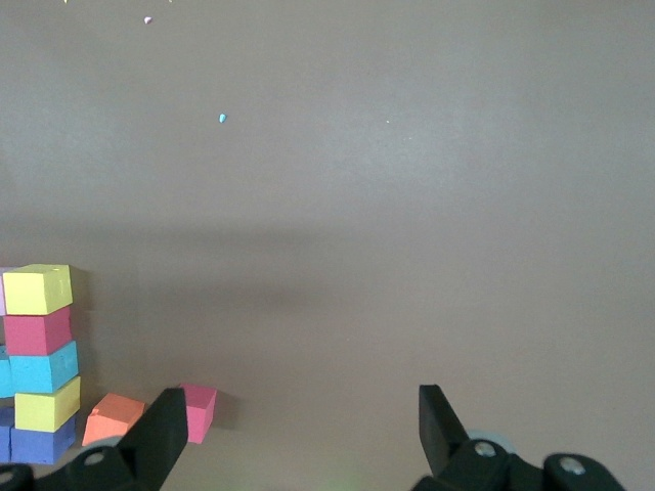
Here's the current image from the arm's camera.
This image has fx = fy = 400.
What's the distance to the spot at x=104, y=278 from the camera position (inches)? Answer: Approx. 24.6 in.
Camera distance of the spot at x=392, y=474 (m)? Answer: Approx. 0.680 m.
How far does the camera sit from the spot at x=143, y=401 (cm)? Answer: Approx. 66.0 cm.
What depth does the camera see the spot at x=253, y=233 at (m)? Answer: Approx. 0.612 m.
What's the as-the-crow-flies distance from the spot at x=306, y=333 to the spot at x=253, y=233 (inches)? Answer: Approx. 7.2 in.
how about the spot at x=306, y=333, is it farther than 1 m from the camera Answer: No.
